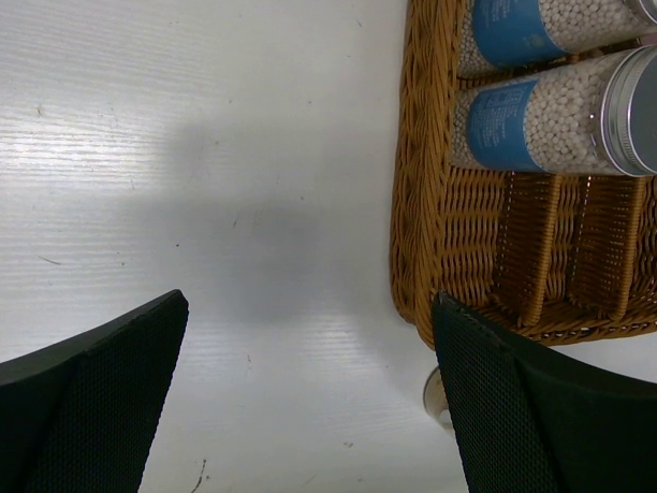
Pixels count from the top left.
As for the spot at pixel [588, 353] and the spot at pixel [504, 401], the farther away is the spot at pixel [588, 353].
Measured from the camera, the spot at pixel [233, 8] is 26.2 centimetres away.
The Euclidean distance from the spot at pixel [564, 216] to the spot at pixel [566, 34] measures 19.7 centimetres.
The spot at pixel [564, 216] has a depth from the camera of 37.6 centimetres.
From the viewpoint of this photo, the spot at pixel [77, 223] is 25.6 centimetres away.
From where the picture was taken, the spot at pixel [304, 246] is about 30.8 centimetres away.
